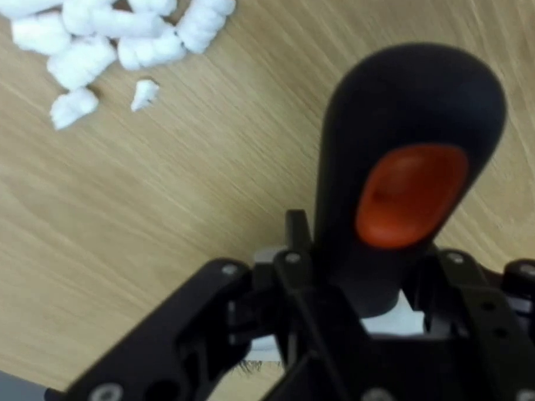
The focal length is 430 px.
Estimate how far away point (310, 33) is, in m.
0.208
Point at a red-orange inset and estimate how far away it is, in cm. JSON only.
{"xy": [417, 176], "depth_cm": 8.8}
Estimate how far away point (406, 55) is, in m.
0.080
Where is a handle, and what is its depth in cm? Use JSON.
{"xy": [415, 124], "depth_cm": 7.8}
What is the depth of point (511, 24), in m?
0.220
